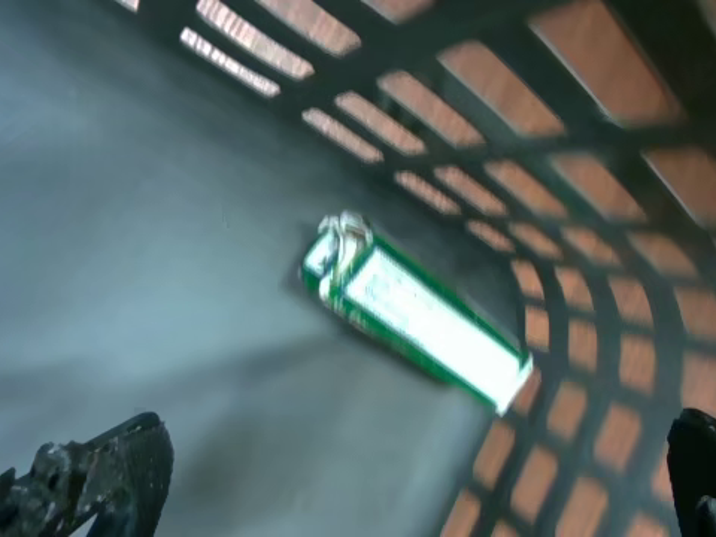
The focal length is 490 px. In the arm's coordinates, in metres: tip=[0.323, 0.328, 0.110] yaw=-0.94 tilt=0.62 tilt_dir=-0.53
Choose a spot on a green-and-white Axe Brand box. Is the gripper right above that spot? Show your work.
Green-and-white Axe Brand box: pixel (363, 276)
Where the gripper would land: (274, 313)
Gap right in the picture ≈ 0.020 m
Gap up in the picture ≈ 0.017 m
Picture right, in the arm's axes = (cos(yaw), sin(yaw)) = (cos(-0.94), sin(-0.94)) = (0.590, -0.808)
Picture up, in the arm's axes = (-sin(yaw), cos(yaw)) = (0.808, 0.590)
Move = gap right × picture right + gap up × picture up = 0.020 × (0.590, -0.808) + 0.017 × (0.808, 0.590) = (0.026, -0.006) m
New position = tip + move = (0.323, 0.328) + (0.026, -0.006) = (0.349, 0.322) m
Length of the move = √(0.026² + (-0.006)²) = 0.027 m
Lined up (within 0.02 m)? 0.027 ≥ 0.02, so no
